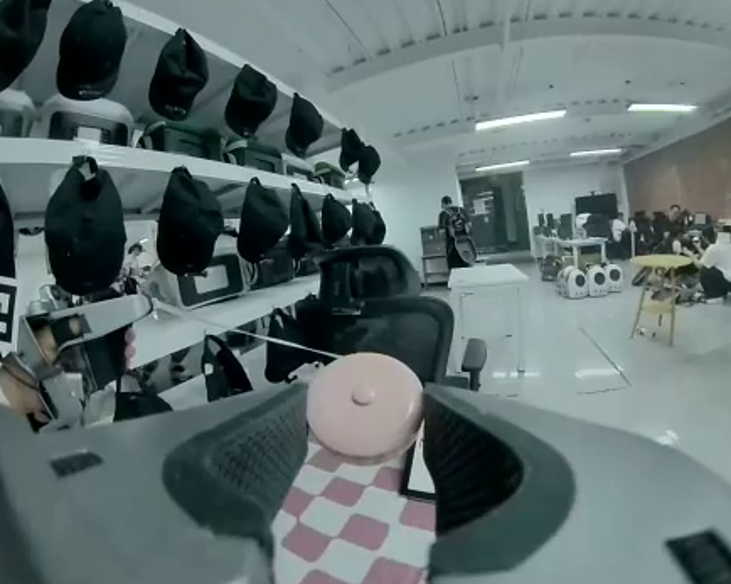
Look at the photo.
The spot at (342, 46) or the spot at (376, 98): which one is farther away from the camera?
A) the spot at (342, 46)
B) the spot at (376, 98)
B
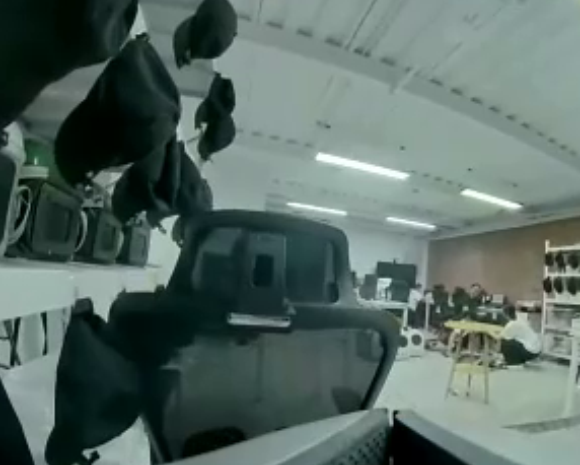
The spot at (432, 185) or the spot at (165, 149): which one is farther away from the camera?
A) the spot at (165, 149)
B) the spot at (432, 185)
B
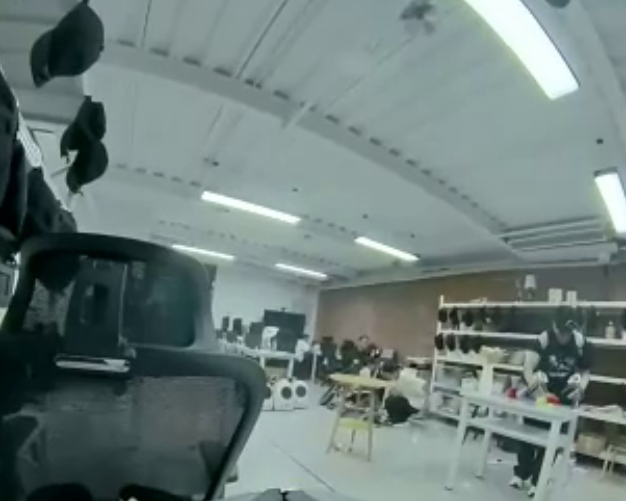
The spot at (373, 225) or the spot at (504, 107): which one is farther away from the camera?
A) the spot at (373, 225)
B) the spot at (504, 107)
A
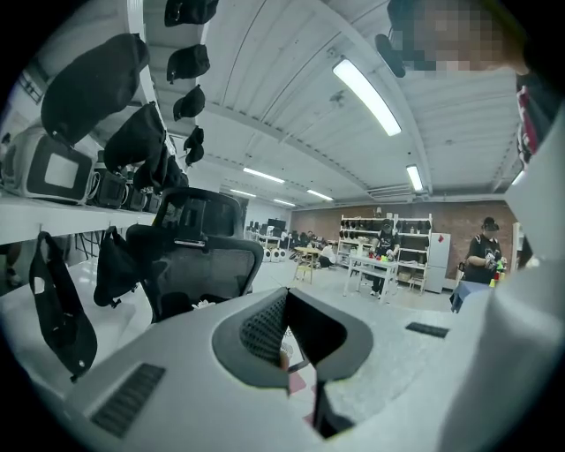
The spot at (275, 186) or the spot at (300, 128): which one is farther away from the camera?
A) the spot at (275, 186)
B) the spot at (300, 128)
A
